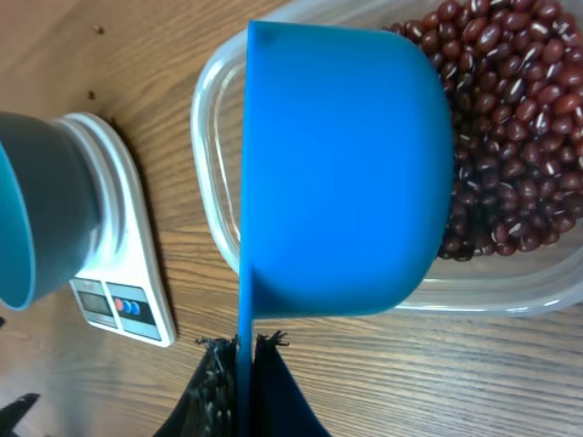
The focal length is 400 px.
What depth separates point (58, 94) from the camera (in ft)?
1.253

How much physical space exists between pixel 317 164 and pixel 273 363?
4.3 cm

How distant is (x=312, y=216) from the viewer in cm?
8.9

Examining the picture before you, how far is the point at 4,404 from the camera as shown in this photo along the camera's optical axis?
2.556 ft

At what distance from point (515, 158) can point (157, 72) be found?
25.1cm

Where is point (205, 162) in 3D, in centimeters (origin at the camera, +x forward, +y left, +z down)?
(18.4, 4.1, -2.7)

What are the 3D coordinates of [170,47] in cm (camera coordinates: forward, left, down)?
(27.9, 8.8, -12.5)

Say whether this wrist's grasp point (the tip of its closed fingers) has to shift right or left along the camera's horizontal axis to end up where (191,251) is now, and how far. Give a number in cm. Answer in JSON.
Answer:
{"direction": "left", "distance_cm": 7.2}

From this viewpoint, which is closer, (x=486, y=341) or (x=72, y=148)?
(x=486, y=341)

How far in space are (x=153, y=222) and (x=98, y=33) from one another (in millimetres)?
169

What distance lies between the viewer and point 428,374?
8.82 inches

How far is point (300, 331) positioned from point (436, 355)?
8.8 centimetres

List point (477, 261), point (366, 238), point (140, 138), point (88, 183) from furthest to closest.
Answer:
point (140, 138) → point (88, 183) → point (477, 261) → point (366, 238)

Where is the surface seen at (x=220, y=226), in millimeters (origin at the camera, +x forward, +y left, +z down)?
(188, 35, 4)

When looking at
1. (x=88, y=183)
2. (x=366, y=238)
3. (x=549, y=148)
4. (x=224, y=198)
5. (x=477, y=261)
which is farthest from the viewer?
(x=88, y=183)

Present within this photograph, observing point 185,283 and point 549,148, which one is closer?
point 549,148

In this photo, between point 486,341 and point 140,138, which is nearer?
point 486,341

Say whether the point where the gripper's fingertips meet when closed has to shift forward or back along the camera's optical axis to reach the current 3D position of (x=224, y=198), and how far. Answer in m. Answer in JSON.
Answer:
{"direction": "forward", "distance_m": 0.095}

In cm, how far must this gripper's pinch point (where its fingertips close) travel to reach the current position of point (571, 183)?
11.3

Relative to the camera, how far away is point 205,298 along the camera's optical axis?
1.046 feet

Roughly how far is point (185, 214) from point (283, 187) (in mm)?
238

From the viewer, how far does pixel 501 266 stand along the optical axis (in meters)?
0.152

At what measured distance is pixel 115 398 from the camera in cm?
45.8

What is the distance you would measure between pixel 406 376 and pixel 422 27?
0.182 metres

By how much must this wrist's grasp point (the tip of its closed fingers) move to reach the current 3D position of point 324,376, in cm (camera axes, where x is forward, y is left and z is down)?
(17.1, -3.1, 7.1)

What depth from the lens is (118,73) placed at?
1.048 feet

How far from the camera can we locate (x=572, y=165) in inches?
5.23
